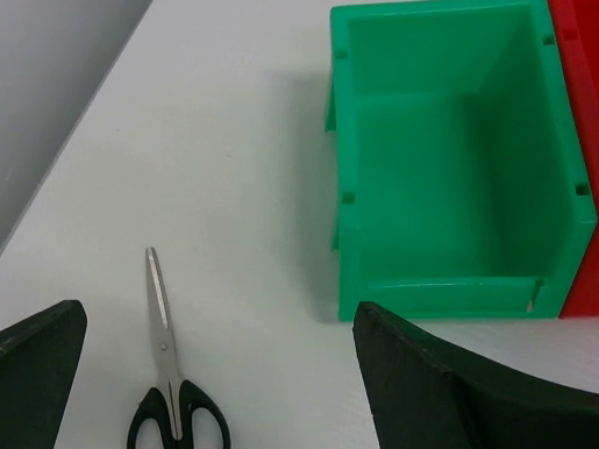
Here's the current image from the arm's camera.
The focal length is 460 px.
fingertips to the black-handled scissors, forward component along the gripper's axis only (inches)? 1.1 inches.
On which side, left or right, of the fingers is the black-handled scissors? Left.
